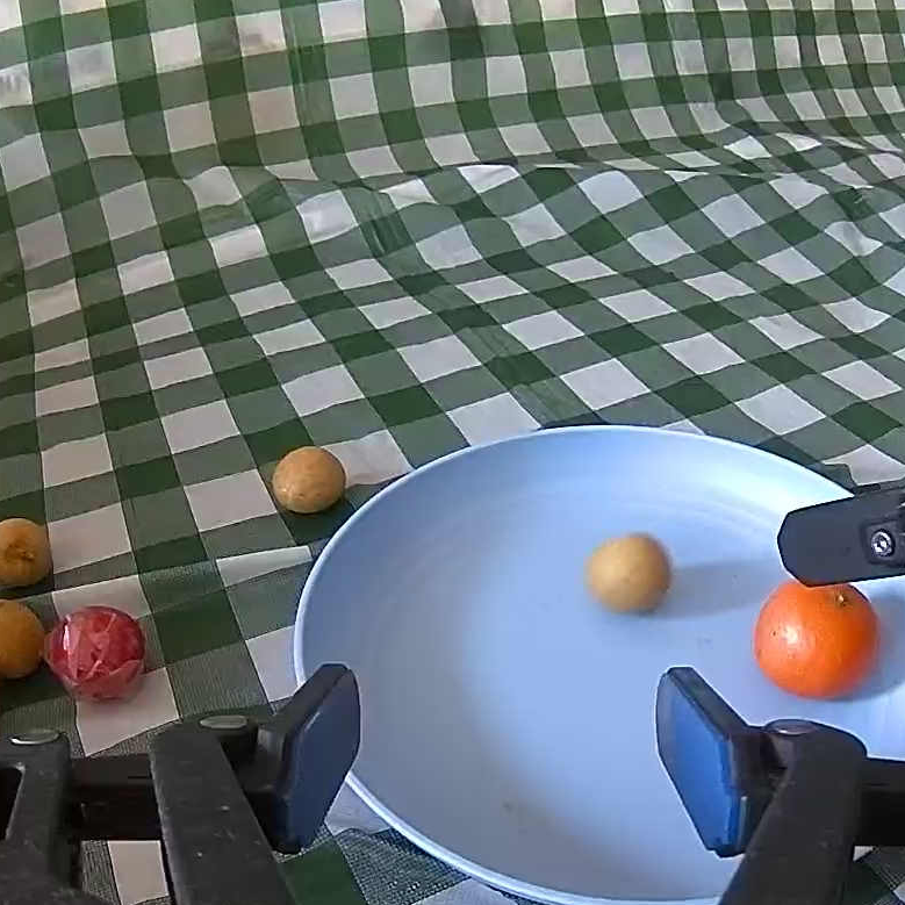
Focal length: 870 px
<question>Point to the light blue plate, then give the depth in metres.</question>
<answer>(489, 747), 0.233 meters</answer>
